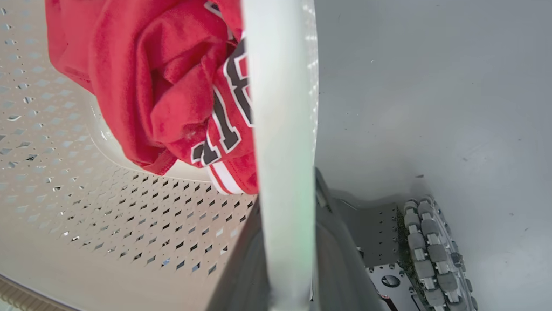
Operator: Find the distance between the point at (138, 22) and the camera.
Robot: About 161 mm
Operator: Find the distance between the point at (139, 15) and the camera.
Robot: About 160 mm
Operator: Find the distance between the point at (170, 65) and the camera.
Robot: About 173 mm
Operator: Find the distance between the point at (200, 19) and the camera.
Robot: About 166 mm
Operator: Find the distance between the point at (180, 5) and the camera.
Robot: About 167 mm
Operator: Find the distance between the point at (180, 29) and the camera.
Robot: About 165 mm
